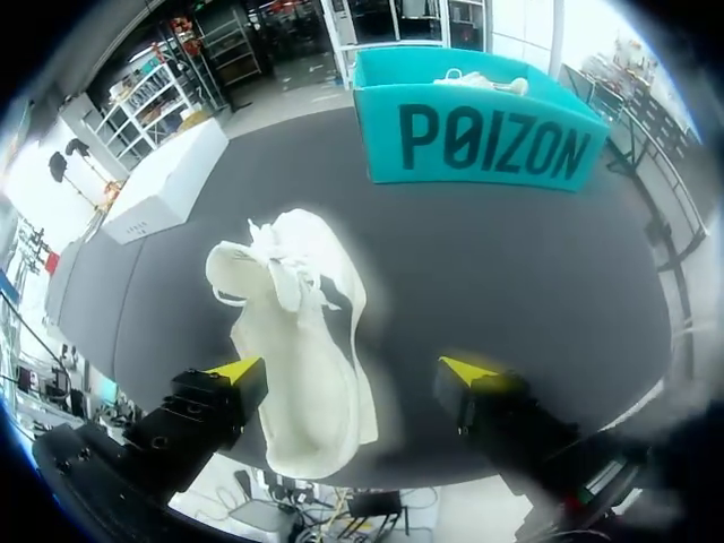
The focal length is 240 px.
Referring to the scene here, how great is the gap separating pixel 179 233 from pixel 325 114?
43.2 cm

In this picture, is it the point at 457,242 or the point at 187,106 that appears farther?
the point at 187,106

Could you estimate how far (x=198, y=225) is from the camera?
1.298 feet

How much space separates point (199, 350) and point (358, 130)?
48.4cm

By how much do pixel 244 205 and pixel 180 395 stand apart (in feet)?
1.274

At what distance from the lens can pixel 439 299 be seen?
0.839 feet

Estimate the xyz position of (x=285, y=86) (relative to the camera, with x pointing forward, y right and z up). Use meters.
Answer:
(2.671, -1.046, 2.836)

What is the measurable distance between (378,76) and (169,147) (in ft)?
1.919

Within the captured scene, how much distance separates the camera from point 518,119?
0.658 feet

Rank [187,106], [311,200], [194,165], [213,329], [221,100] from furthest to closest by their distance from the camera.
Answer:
[221,100], [187,106], [194,165], [311,200], [213,329]

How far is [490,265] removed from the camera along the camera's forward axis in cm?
26.0

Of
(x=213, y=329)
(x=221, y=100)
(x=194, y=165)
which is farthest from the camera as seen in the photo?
(x=221, y=100)

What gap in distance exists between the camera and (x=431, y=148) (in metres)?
0.275

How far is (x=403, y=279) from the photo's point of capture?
0.273m

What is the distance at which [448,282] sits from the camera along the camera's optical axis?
26.1 centimetres

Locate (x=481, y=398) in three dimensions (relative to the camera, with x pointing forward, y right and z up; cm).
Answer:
(6.4, 4.2, -4.1)

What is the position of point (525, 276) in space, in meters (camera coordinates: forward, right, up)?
(0.244, 0.213, -0.003)

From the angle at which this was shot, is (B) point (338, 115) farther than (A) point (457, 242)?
Yes

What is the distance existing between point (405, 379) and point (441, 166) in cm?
28.1

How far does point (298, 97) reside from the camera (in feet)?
7.585

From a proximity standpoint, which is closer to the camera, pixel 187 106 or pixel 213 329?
pixel 213 329

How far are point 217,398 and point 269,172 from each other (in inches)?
17.28

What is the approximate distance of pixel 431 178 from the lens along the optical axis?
12.64 inches
